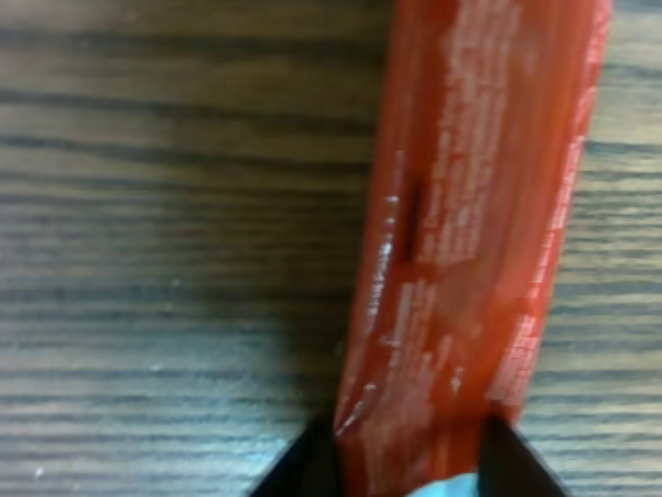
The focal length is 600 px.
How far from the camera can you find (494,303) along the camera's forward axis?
0.086 metres

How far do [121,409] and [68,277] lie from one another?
0.076 feet

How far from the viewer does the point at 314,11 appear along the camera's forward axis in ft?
0.250

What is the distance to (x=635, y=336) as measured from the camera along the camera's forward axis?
9.0 cm

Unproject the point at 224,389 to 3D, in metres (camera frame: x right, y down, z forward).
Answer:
(-0.016, 0.022, 0.098)

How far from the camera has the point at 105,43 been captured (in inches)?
3.13

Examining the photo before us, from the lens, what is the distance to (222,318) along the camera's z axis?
0.305 feet

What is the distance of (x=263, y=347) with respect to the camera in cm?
9.4

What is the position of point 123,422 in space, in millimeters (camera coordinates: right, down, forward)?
(-32, 28, 101)

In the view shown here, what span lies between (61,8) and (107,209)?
0.087 ft

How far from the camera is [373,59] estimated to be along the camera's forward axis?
78 mm

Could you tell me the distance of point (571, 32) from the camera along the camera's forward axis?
7.3 cm

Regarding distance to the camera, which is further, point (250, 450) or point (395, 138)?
point (250, 450)

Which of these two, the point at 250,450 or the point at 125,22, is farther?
the point at 250,450

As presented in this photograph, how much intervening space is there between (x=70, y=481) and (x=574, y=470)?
0.085 m

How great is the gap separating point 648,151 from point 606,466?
0.184 ft

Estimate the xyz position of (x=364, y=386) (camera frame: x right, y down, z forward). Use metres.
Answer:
(0.005, 0.021, 0.090)

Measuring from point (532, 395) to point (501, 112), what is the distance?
4.7cm

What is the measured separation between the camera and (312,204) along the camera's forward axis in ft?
0.281
